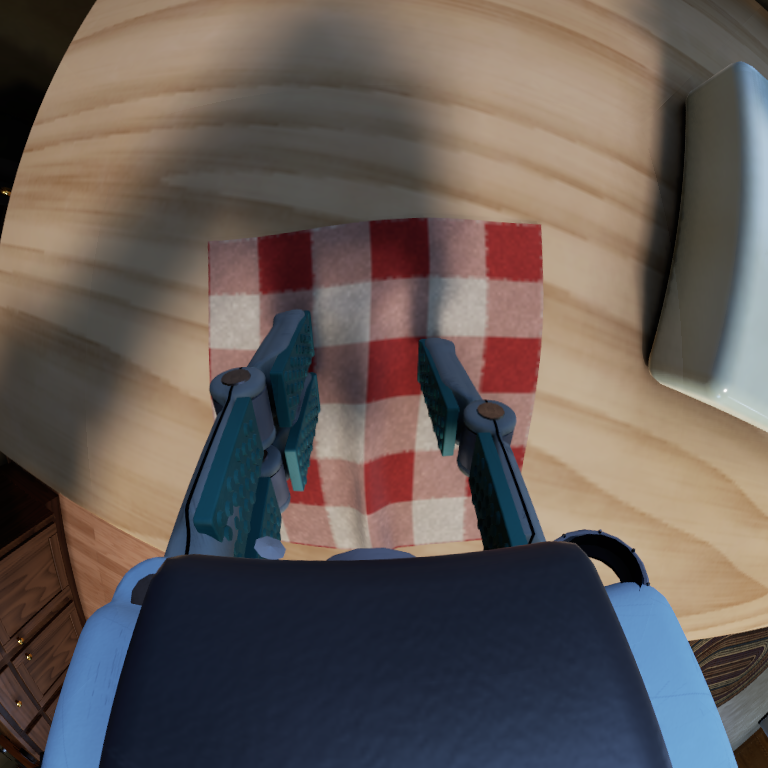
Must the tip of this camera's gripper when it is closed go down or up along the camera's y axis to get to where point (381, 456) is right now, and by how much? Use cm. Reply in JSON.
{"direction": "down", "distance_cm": 3.4}

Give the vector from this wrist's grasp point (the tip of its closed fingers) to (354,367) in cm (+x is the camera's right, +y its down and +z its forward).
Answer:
(-0.7, -0.7, 3.1)

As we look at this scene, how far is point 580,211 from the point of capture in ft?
0.496

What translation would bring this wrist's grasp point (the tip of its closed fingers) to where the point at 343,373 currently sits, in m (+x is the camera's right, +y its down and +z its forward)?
(-0.012, -0.005, 0.034)

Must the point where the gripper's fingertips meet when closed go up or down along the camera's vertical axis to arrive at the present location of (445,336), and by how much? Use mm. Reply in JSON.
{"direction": "up", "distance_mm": 21}

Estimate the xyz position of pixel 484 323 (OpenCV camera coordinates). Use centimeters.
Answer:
(4.5, -2.7, 16.4)

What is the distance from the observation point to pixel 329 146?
0.152m

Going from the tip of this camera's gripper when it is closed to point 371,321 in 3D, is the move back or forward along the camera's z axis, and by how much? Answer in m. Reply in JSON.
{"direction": "forward", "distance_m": 0.028}

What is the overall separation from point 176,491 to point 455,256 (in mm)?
194

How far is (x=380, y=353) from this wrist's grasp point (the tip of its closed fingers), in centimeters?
3.5

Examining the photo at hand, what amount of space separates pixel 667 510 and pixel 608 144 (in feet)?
0.688

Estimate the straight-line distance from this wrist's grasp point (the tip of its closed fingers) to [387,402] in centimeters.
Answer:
4.0

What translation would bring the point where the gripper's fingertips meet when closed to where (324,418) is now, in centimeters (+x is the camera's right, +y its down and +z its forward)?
(-2.2, 1.6, 4.3)

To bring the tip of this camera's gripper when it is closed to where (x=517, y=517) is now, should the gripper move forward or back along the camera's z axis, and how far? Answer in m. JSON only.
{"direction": "back", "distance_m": 0.063}

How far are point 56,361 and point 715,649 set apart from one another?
8.666 ft

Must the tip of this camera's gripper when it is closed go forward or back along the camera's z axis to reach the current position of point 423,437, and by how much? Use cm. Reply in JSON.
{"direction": "forward", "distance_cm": 4.3}

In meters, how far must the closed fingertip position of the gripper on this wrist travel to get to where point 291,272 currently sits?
0.070

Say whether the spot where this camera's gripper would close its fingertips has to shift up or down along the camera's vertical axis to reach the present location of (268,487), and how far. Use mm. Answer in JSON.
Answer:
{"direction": "down", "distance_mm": 27}

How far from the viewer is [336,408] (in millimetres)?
174

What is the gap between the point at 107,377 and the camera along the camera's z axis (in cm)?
18.0
